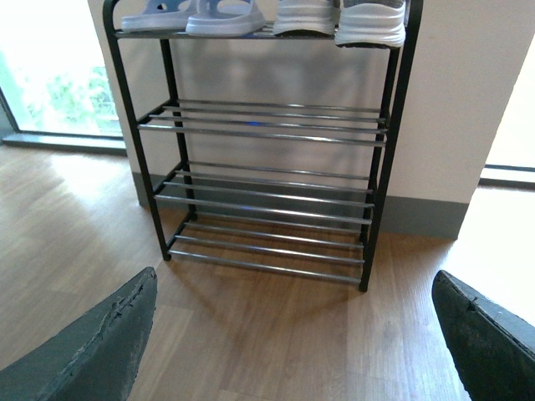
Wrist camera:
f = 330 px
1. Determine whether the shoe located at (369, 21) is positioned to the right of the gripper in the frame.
Yep
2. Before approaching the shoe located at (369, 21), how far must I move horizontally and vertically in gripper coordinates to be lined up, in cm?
Right: 12.2 centimeters, up: 6.1 centimeters
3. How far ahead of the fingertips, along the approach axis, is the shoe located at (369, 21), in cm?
41.3 centimeters
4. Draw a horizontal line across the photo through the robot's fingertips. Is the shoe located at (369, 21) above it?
Yep
